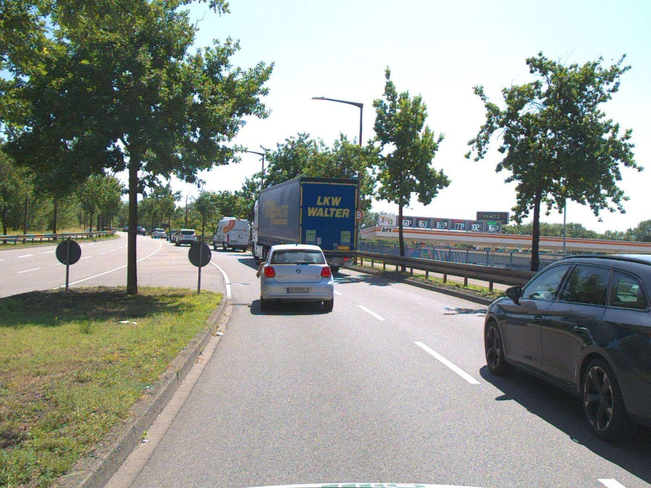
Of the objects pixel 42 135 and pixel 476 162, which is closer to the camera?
pixel 42 135

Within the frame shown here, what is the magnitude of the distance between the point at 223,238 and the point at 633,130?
44.8 m

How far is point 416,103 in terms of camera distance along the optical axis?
26.9 meters

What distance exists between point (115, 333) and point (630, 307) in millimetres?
7478

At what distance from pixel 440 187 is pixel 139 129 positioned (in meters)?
17.8

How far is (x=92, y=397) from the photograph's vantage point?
5592mm

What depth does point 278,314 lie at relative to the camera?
47.1 feet

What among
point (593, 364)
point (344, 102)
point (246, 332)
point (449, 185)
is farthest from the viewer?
point (344, 102)

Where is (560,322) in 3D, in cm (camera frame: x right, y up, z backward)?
(225, -72, -626)

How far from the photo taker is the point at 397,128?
2857cm

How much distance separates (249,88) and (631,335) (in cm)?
1230

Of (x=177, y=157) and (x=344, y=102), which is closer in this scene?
(x=177, y=157)

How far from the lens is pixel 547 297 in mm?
6882

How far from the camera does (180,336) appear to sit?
925 centimetres

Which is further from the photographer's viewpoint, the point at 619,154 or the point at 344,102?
the point at 344,102

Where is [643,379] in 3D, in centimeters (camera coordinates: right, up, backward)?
(230, -93, -471)

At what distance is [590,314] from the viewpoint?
5675mm

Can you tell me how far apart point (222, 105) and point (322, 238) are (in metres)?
13.2

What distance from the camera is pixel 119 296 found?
15.5 metres

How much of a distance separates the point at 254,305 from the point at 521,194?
26.9ft

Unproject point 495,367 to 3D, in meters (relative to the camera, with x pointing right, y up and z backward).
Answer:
(2.14, -1.49, -8.23)

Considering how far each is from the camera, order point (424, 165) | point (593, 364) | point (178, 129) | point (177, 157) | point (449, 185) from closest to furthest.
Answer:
point (593, 364)
point (177, 157)
point (178, 129)
point (424, 165)
point (449, 185)

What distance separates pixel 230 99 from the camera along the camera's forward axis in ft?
51.5
